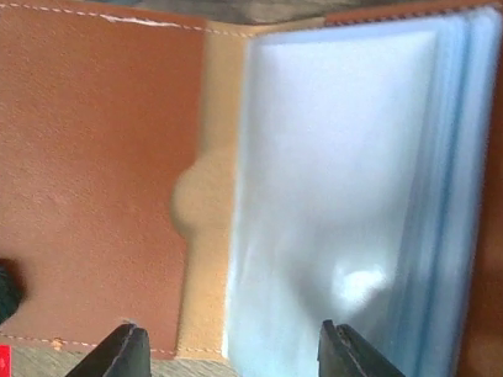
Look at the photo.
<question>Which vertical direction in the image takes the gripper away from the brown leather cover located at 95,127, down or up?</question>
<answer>down</answer>
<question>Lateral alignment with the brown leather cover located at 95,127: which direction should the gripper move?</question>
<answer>left</answer>
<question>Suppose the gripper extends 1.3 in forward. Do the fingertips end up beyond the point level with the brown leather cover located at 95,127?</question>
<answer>nope</answer>
